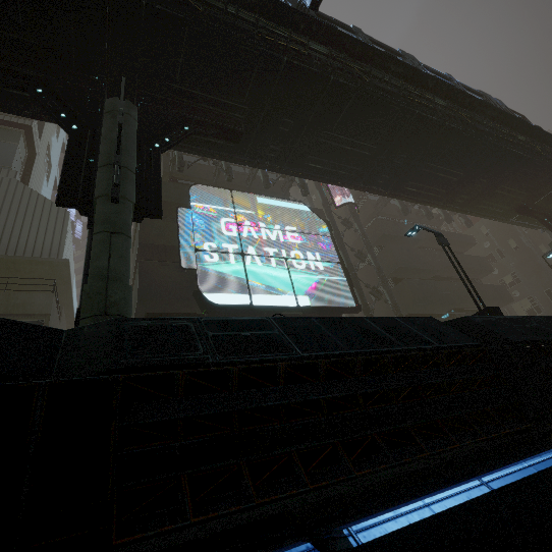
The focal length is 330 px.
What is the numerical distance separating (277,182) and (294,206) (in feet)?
12.7

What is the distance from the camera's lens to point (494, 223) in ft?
115

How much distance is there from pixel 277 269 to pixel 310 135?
7.21m

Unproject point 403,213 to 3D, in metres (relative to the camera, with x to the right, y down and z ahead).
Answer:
(9.90, -4.86, 25.15)

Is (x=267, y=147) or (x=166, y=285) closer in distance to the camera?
(x=267, y=147)

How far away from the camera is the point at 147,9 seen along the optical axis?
843 cm

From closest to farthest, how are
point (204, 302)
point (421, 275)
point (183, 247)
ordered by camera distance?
point (204, 302) < point (183, 247) < point (421, 275)

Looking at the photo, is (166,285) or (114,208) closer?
(114,208)

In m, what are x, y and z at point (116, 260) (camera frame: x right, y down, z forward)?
(-2.89, -0.29, 5.89)

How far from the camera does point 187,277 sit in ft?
50.5

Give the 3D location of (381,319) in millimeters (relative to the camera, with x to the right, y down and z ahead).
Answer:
(1662, 681, 5157)

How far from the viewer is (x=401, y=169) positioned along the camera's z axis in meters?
15.5

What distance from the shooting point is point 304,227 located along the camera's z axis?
20.5 metres

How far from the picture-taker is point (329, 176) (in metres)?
14.9

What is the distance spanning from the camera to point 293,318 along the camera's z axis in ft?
14.7

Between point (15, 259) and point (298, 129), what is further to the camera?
point (15, 259)

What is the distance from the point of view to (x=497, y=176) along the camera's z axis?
17.5 m

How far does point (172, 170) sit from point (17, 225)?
29.4 feet

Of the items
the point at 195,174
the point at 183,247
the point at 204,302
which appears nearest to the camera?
the point at 204,302

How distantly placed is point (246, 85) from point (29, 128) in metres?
20.2

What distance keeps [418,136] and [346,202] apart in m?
9.94

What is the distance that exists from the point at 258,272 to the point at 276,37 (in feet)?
33.2

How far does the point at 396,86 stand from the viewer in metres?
12.1
